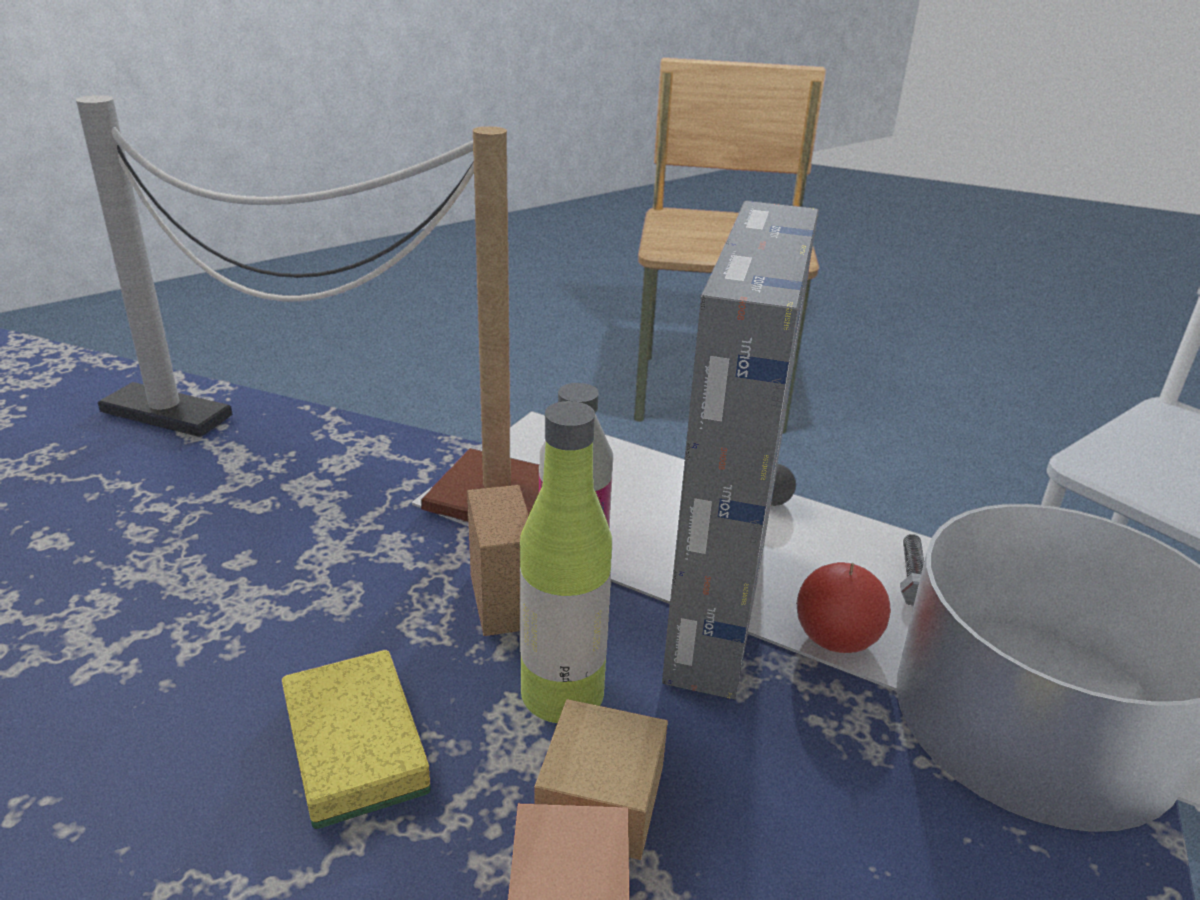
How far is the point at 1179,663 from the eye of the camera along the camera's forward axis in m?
0.67

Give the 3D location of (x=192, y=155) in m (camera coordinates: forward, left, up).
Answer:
(3.127, 1.350, 0.976)

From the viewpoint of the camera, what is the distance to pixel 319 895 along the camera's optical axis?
0.54 m

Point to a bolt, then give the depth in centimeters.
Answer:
(912, 567), 79.1 centimeters

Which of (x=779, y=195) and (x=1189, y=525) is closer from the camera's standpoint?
(x=1189, y=525)

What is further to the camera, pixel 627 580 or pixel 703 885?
pixel 627 580

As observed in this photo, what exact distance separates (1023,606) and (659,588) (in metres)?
0.29

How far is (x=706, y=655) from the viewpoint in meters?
0.67

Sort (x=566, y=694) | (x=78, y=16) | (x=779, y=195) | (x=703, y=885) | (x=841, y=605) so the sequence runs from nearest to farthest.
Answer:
(x=703, y=885) → (x=566, y=694) → (x=841, y=605) → (x=78, y=16) → (x=779, y=195)

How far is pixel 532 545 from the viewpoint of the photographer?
0.59 m

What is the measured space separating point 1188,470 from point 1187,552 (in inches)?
28.33

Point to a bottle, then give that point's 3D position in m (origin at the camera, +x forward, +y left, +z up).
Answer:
(565, 572), at (0.589, 0.022, -0.076)

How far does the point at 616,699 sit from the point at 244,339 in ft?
8.20

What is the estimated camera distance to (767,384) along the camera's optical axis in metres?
0.55

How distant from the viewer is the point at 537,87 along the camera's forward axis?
152.07 inches

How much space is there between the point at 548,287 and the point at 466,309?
34.2 centimetres

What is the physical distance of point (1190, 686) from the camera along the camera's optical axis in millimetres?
653

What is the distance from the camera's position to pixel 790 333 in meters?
0.53

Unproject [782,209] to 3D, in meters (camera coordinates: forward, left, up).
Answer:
(0.678, -0.131, 0.173)
